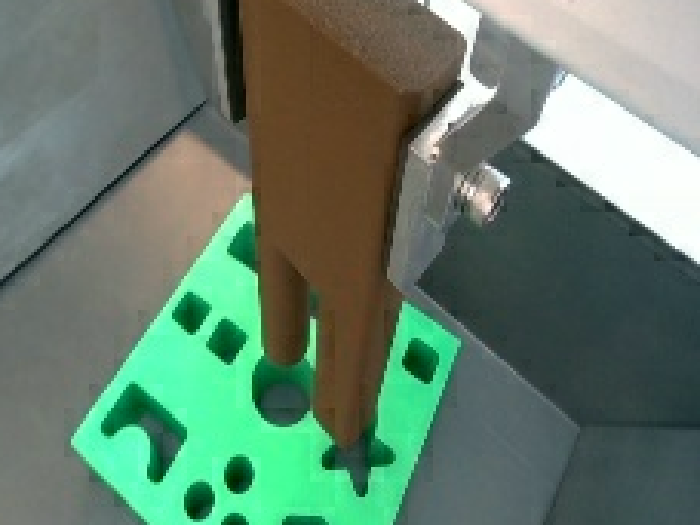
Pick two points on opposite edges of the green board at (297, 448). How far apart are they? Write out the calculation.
Actual span ≈ 22.8 cm
Edge pixels: (139, 342), (395, 513)
Span in pixels = √((395 − 139)² + (513 − 342)²) = 308 px
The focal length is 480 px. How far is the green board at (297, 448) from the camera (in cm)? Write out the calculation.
Depth = focal length × actual span / span in pixels = 480 × 22.8 / 308 = 35.5 cm
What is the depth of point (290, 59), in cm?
12.2
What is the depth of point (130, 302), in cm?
47.7
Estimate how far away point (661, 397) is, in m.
0.378
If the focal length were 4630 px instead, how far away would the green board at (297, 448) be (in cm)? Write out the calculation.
Depth = focal length × actual span / span in pixels = 4630 × 22.8 / 308 = 342.7 cm
